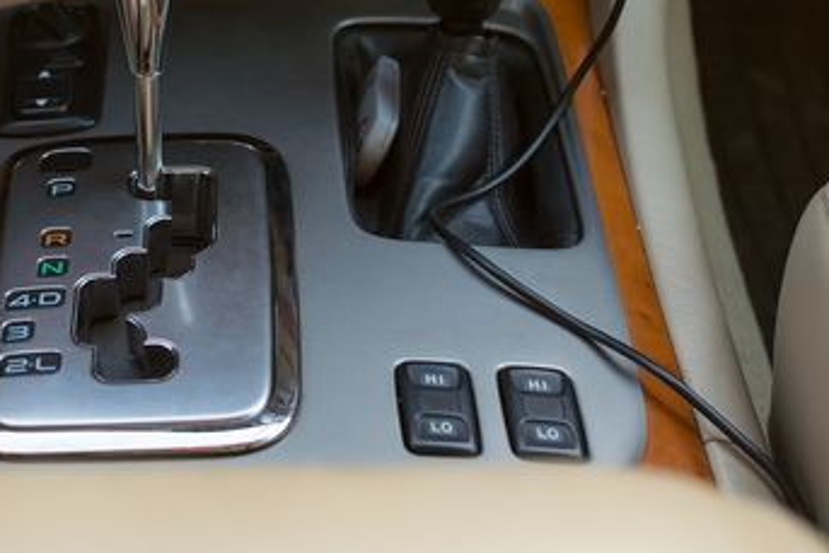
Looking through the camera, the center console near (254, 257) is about 817 mm away.
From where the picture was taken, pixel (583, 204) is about 855 mm away.
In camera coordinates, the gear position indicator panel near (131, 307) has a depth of 814 mm.
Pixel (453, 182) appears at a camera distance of 854 mm.
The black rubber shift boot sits 860 mm from the camera.
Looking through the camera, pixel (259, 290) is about 806 mm away.
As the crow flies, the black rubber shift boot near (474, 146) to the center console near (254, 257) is 100 mm.
